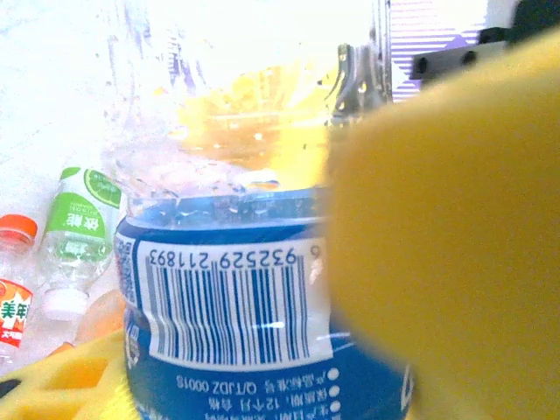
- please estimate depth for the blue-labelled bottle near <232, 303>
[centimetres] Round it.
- Around 6 cm
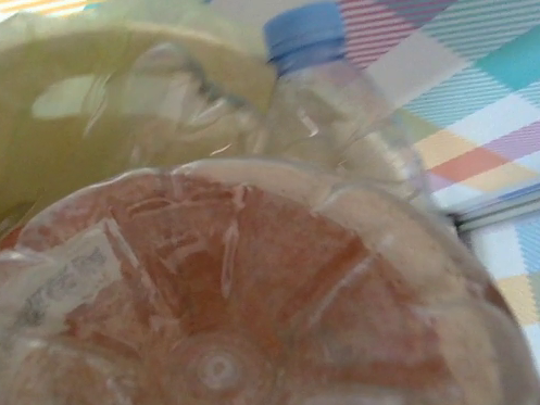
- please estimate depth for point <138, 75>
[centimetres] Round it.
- Around 16 cm
